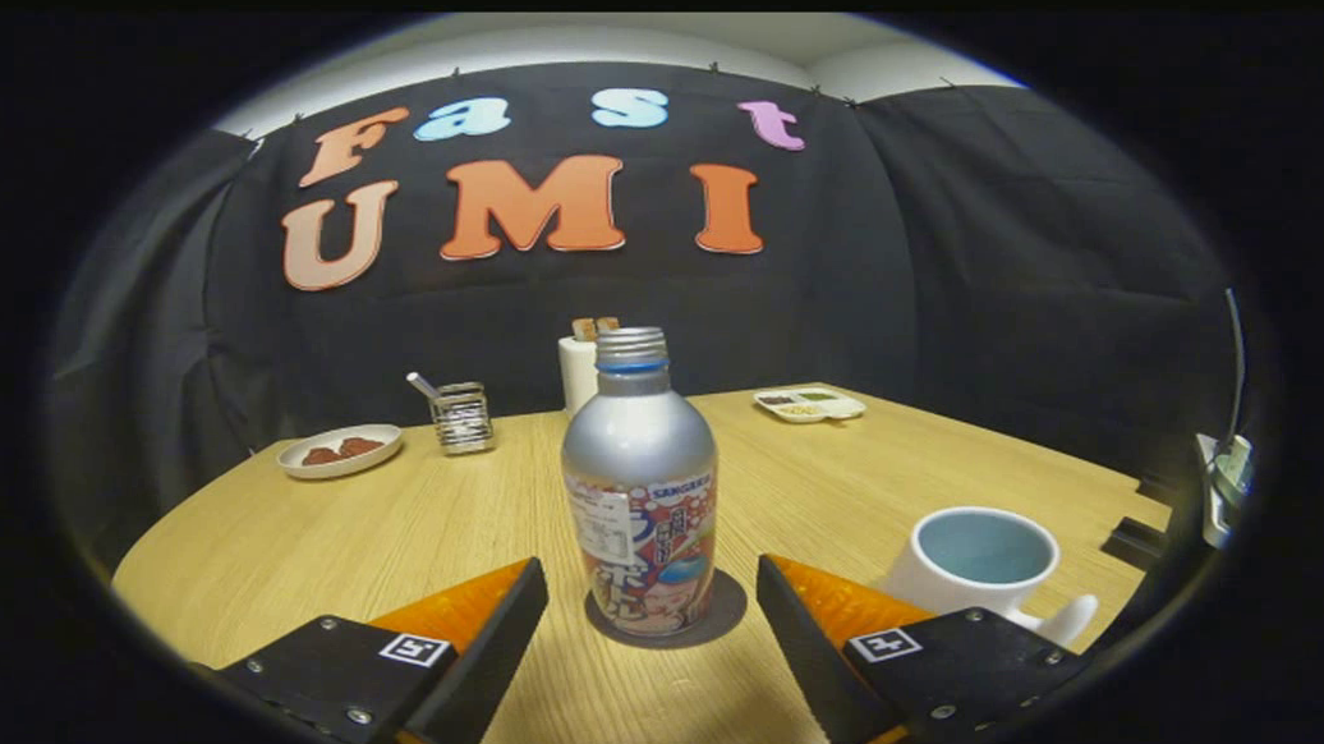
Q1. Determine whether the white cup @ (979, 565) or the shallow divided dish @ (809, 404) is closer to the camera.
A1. The white cup.

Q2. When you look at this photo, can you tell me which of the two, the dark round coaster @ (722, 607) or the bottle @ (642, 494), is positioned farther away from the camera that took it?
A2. The dark round coaster.

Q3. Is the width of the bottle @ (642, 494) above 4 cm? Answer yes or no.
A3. Yes.

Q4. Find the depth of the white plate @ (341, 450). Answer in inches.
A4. 18.5 in.

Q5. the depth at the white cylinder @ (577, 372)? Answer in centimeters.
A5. 49.7 cm.

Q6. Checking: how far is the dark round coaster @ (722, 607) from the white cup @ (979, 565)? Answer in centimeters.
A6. 13.4 cm.

